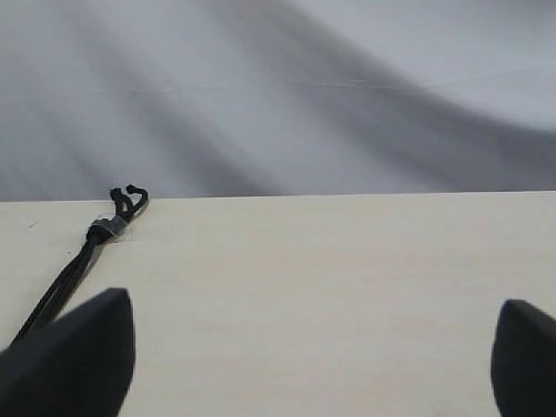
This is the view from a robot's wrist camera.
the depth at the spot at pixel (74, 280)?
The spot at pixel (74, 280) appears at a camera distance of 570 mm.
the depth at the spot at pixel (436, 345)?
The spot at pixel (436, 345) appears at a camera distance of 430 mm.
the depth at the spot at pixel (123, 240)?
The spot at pixel (123, 240) appears at a camera distance of 655 mm.
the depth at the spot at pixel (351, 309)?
The spot at pixel (351, 309) appears at a camera distance of 483 mm.
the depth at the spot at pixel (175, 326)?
The spot at pixel (175, 326) appears at a camera distance of 485 mm.
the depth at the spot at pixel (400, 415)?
The spot at pixel (400, 415) appears at a camera distance of 370 mm.
